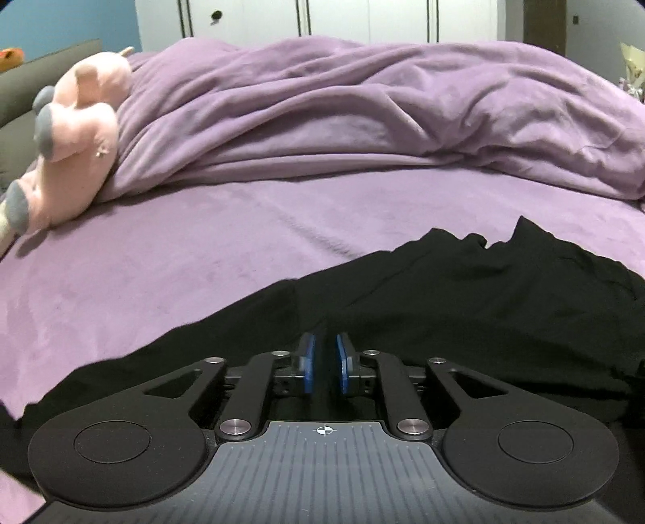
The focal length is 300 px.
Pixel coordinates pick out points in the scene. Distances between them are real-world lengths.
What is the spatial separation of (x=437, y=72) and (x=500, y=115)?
0.128 m

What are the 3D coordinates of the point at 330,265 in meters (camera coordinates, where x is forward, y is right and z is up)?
(0.282, 0.007, 0.000)

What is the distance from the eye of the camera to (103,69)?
390 mm

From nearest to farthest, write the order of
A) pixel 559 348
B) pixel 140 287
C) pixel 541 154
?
pixel 559 348, pixel 140 287, pixel 541 154

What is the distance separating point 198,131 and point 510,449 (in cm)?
51.8

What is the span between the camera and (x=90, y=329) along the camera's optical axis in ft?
0.775

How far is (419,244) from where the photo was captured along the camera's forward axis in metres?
0.268

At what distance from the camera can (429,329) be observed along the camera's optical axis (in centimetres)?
20.0

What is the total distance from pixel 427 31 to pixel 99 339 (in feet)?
6.858

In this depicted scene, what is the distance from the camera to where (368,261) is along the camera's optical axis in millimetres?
259

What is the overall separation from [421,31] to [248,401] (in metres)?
2.075

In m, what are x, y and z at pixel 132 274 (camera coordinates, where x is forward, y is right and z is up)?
(0.298, -0.221, -0.009)

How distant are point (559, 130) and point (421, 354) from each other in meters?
0.452

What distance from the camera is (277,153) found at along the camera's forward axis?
0.414m

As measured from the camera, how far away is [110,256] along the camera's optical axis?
1.085 feet

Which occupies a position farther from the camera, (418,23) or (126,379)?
(418,23)

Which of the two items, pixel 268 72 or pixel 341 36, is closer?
pixel 268 72

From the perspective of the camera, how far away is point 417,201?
0.356m

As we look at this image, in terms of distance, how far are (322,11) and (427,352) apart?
2001 millimetres

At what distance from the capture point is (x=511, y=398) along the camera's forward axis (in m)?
0.064

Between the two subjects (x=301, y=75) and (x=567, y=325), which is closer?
(x=567, y=325)

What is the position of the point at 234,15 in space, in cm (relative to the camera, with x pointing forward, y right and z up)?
(136.7, -57.1, 162.0)

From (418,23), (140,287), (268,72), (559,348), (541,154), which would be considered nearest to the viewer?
(559,348)
